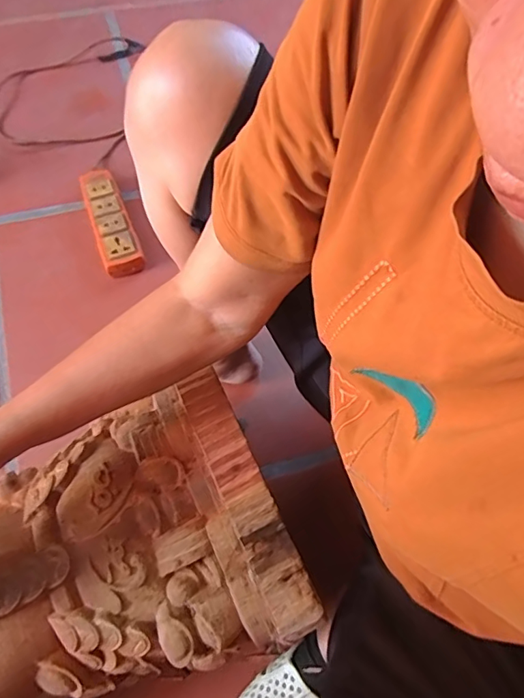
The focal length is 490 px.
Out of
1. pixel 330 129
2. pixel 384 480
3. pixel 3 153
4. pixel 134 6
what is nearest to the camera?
pixel 330 129

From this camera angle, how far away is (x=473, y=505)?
0.795 feet

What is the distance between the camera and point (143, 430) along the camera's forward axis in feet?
1.572

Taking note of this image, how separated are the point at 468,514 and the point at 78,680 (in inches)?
15.26

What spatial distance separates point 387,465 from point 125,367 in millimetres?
206

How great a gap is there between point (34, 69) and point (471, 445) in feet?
3.608

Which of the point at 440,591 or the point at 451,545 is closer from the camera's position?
the point at 451,545

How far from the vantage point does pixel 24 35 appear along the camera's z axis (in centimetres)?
101.1

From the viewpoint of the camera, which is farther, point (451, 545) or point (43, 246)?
point (43, 246)

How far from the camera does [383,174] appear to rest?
0.239m

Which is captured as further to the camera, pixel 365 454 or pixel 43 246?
pixel 43 246

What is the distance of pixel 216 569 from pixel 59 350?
0.429 m

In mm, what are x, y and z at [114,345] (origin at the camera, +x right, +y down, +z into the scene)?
(-113, -2, 380)

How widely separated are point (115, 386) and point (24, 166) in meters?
0.668

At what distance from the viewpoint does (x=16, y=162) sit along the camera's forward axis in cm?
86.5

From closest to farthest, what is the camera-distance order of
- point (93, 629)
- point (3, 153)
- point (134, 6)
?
1. point (93, 629)
2. point (3, 153)
3. point (134, 6)

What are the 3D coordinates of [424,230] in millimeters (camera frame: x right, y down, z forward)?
(78, -57, 237)

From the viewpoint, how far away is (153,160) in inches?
14.21

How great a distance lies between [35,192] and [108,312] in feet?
0.976

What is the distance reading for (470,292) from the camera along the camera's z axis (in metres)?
0.197

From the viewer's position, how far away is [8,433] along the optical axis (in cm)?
36.6

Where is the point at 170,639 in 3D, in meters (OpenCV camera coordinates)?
(-0.077, 0.245, 0.415)

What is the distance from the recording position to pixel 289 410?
0.702 m
